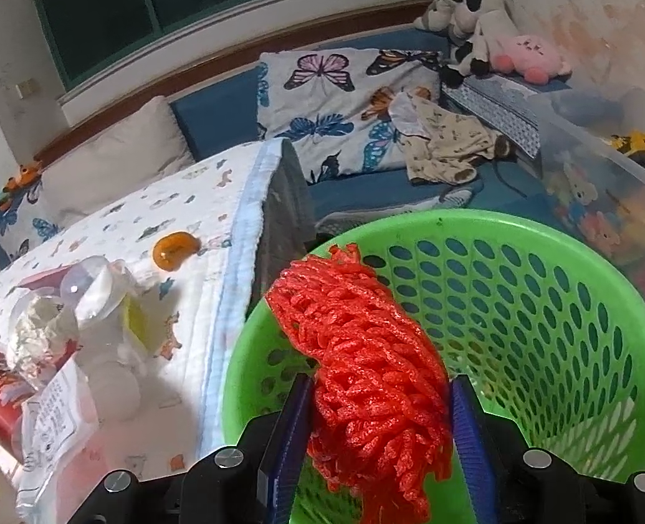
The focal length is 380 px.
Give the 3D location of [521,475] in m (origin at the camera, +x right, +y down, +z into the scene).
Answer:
(0.039, 0.044, 0.062)

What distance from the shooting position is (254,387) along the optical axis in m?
0.226

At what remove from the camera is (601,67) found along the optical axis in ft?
2.207

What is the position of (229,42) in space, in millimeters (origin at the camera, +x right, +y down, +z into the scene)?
(-512, -1114, 1698)

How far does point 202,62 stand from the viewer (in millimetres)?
1446

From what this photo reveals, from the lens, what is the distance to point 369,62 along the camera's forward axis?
3.614 feet

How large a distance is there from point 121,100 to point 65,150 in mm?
354

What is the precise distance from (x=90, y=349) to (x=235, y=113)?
1.138 m

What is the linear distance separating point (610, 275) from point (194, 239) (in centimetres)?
37.9

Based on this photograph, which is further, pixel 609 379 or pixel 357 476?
pixel 609 379

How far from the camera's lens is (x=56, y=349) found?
211mm

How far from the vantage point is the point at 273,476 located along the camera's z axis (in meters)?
0.070

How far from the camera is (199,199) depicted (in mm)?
499

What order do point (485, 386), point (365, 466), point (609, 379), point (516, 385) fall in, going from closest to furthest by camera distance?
1. point (365, 466)
2. point (609, 379)
3. point (516, 385)
4. point (485, 386)

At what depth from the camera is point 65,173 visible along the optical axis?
3.790 ft

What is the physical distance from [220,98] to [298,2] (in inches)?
33.65

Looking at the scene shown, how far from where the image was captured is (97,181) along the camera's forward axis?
1.162 meters

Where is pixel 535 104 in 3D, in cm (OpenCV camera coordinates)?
(38.3, -30.5, 59.6)

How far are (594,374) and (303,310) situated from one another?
0.225 metres

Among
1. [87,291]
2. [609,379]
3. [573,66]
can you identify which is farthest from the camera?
[573,66]

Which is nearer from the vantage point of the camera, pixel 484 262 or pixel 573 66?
pixel 484 262

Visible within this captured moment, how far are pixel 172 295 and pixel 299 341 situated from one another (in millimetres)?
246
